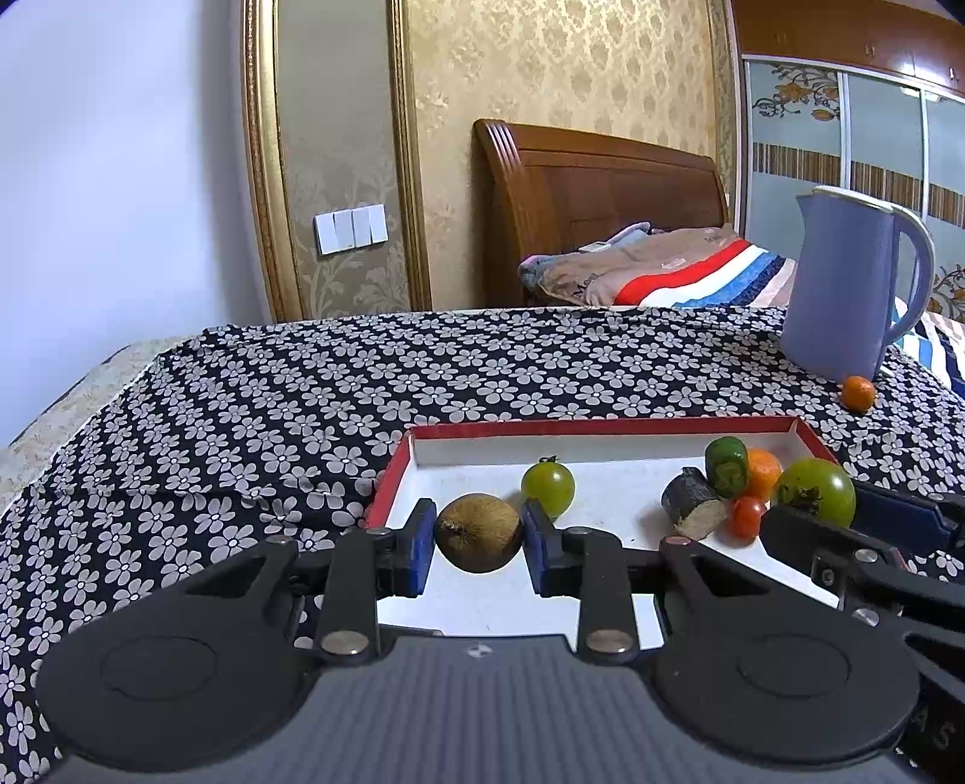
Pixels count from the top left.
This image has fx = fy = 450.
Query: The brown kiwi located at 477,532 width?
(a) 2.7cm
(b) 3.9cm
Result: (a)
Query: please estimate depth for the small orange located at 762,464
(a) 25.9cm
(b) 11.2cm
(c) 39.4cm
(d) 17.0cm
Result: (a)
